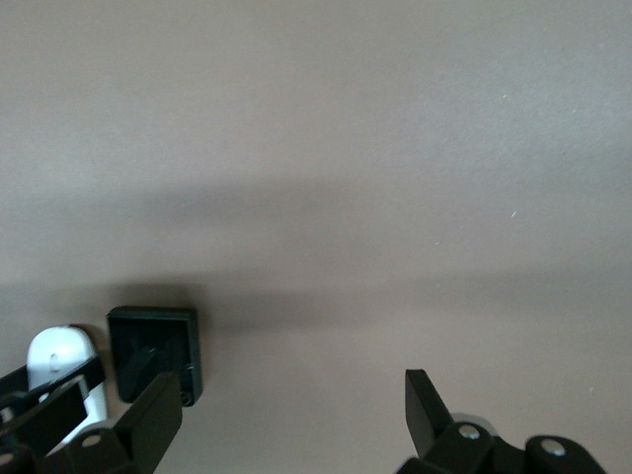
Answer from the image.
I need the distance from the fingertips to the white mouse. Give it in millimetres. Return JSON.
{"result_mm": 256}
